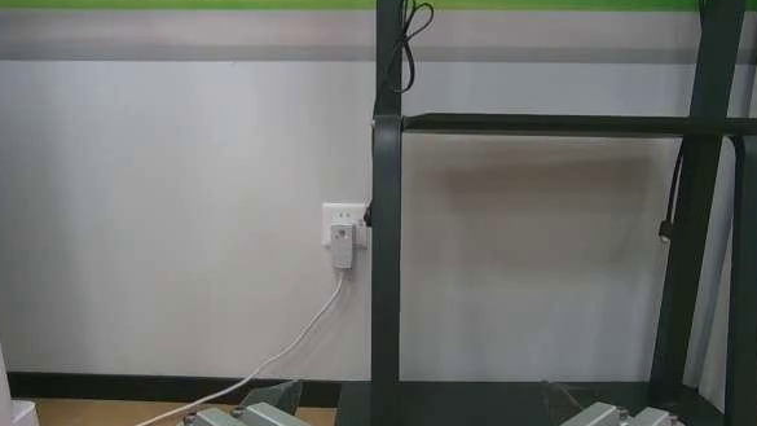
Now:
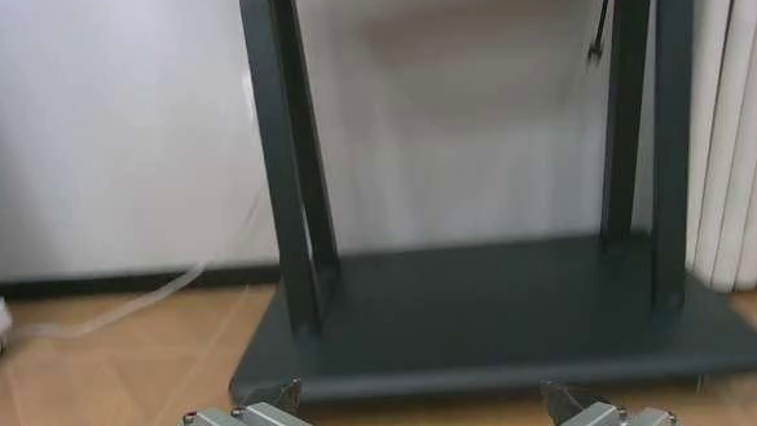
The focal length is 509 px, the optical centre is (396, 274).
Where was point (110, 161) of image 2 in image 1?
[177, 267]
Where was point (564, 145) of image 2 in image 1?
[617, 301]
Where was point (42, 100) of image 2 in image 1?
[124, 203]
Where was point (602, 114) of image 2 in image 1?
[653, 277]
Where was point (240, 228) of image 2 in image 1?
[294, 345]
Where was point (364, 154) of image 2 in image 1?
[430, 289]
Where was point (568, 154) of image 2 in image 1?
[620, 309]
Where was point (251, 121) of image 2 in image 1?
[328, 247]
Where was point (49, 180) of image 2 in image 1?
[109, 278]
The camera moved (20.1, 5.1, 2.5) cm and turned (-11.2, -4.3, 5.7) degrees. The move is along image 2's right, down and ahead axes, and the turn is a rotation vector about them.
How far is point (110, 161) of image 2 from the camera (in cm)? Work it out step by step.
In image 1: (177, 267)
Lens distortion: small
With the camera's turn undone = (177, 267) rotated by (11.2, 4.3, -5.7) degrees = (213, 188)
Parallax in x = 213 - 110 = 103 px
Pixels from centre = 213 - 396 = -183 px
Depth = (focal length · move right - pixels from centre · move ahead) / parallax = (509 · 20.1 - (-183) · 2.5) / 103 = (10230.9 - (-457.5)) / 103 = 10688.4 / 103 = 103.8 cm
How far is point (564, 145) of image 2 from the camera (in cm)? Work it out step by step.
In image 1: (617, 301)
Lens distortion: small
With the camera's turn undone = (617, 301) rotated by (11.2, 4.3, -5.7) degrees = (664, 175)
Parallax in x = 664 - 564 = 100 px
Pixels from centre = 664 - 396 = 268 px
Depth = (focal length · move right - pixels from centre · move ahead) / parallax = (509 · 20.1 - 268 · 2.5) / 100 = (10230.9 - 670) / 100 = 9560.9 / 100 = 95.6 cm
